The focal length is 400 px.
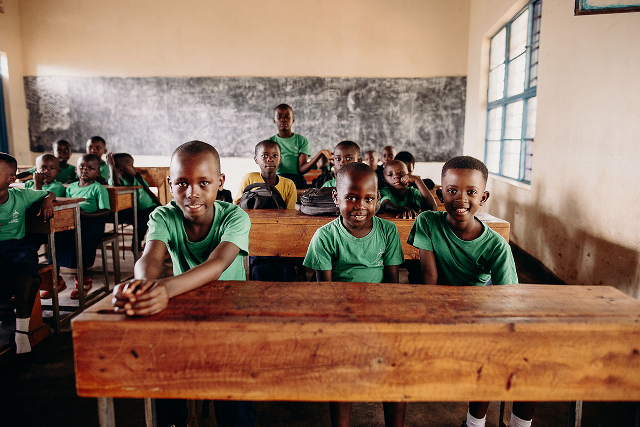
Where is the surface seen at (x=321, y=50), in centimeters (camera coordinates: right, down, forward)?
(2, -252, 626)

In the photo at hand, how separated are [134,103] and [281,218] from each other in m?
5.50

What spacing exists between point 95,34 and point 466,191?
7107 mm

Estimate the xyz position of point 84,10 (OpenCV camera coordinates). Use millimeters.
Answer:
(-3817, -3281, 6527)

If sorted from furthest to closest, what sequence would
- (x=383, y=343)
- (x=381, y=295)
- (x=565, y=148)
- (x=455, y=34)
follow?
(x=455, y=34)
(x=565, y=148)
(x=381, y=295)
(x=383, y=343)

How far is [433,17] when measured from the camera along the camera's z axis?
6078 millimetres

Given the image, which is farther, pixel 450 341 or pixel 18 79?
pixel 18 79

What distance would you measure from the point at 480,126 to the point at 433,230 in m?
4.75

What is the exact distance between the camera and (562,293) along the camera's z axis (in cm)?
105

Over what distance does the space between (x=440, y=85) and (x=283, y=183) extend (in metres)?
4.21

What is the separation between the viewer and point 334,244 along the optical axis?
1.53 metres

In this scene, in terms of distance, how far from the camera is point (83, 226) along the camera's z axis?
319cm

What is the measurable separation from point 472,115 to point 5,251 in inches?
224

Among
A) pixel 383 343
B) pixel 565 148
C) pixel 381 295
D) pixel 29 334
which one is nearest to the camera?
pixel 383 343

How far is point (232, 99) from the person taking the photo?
6.44 metres

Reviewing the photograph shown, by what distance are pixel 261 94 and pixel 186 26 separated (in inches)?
62.0

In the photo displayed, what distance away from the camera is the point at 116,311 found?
0.89m

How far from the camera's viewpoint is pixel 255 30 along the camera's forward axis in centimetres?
629

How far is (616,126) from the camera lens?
2.43 meters

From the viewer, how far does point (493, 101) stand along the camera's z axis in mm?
5434

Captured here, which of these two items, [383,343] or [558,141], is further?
[558,141]

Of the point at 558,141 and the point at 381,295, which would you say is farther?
the point at 558,141

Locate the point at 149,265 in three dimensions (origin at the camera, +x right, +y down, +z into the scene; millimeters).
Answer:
(-484, 146, 1140)
